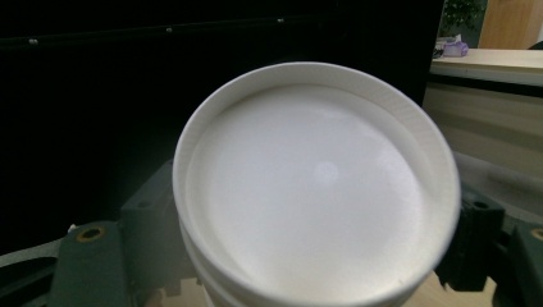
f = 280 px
(1) Find which of the single cup at column 316, row 192 and pixel column 528, row 212 lies farther from the camera.
Options: the single cup at column 316, row 192 | pixel column 528, row 212
Solution: pixel column 528, row 212
(2) Checking: how far is pixel column 459, row 76 from my camera right now?
Options: 1.14 meters | 0.62 meters
Solution: 1.14 meters
(3) Need the camera-distance difference: pixel column 296, row 21 minus pixel column 340, row 159.
Options: 0.18 meters | 0.67 meters | 1.27 meters | 0.35 meters
Solution: 1.27 meters
(4) What is the Euclidean distance between pixel column 528, row 212 and the single cup at column 316, row 192?
Options: 1.90 meters | 1.18 meters
Solution: 1.90 meters
(5) Do you think pixel column 464, row 64 or pixel column 507, row 78 is closer to the camera?
Options: pixel column 464, row 64 | pixel column 507, row 78
Solution: pixel column 507, row 78
(6) Pixel column 516, row 154 is how far from the camera?
Options: 0.65 meters | 1.32 meters
Solution: 1.32 meters
